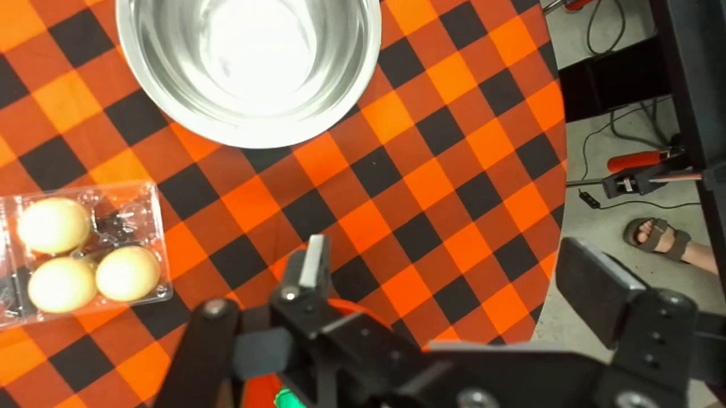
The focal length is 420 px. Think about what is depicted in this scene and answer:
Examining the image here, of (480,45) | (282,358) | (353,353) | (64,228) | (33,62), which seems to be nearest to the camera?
(353,353)

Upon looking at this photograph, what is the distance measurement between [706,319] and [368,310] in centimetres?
33.2

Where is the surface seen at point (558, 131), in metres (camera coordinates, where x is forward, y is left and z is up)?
(0.464, -0.218, 0.082)

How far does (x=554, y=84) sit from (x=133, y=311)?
49.1 cm

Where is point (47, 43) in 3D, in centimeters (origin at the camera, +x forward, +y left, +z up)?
(36.5, 27.7, 14.2)

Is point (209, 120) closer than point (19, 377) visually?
Yes

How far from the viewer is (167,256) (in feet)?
1.261

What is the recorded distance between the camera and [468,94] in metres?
0.441

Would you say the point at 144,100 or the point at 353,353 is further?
the point at 144,100

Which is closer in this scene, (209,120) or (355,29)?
(209,120)

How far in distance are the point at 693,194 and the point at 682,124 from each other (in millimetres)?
1395

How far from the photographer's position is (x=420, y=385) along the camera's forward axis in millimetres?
76

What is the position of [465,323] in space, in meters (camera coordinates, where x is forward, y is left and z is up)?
(0.446, -0.110, -0.127)

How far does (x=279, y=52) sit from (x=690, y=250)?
1.585 meters

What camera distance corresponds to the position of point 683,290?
4.880ft

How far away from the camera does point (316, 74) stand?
0.385 metres

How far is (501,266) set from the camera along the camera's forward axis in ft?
1.485

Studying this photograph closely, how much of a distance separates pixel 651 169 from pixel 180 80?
448 millimetres

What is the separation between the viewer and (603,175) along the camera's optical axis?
1389 millimetres

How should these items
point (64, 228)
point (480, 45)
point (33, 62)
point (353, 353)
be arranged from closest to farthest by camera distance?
point (353, 353) → point (64, 228) → point (33, 62) → point (480, 45)

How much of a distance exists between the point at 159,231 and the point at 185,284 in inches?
2.18

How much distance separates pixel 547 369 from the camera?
9.1 centimetres

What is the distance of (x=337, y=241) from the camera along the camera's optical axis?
417mm
